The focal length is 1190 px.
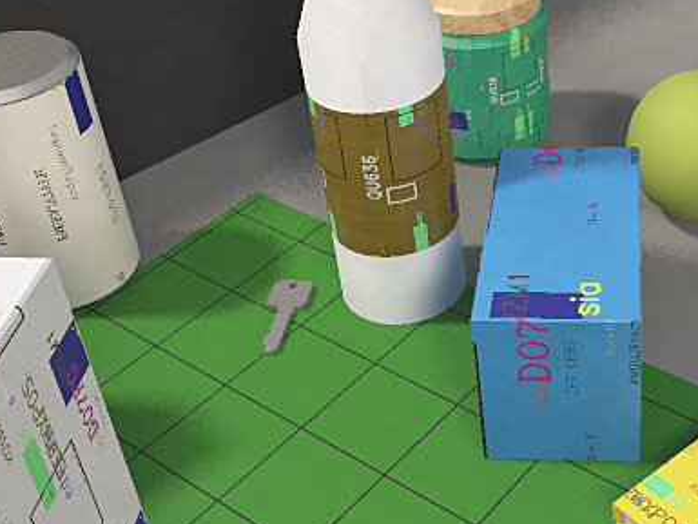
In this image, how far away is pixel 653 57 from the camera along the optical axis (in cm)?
73.0

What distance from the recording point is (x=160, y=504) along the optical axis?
1.627ft

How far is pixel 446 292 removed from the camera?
559 mm

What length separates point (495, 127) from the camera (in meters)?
0.64

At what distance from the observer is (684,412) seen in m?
0.49

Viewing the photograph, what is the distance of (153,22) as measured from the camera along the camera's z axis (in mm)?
775

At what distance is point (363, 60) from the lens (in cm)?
47.6

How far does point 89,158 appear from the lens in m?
0.57

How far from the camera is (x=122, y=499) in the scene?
0.979ft
